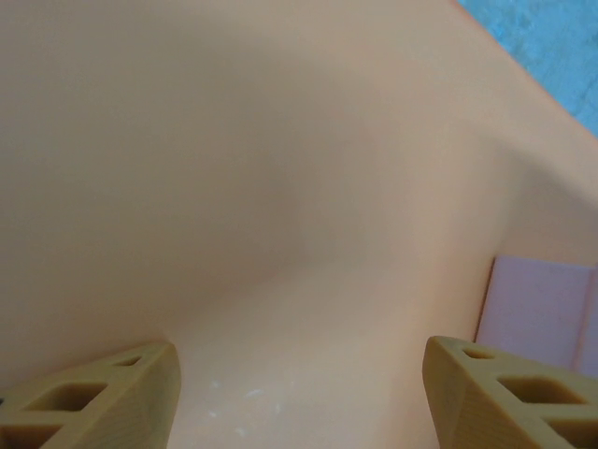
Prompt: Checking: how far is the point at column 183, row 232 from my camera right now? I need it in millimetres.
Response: 95 mm

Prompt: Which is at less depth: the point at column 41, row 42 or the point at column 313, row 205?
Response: the point at column 41, row 42

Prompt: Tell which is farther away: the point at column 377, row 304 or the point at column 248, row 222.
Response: the point at column 377, row 304

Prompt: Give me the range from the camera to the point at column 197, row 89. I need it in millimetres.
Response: 95 mm

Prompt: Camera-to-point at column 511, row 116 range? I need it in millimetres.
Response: 163 mm

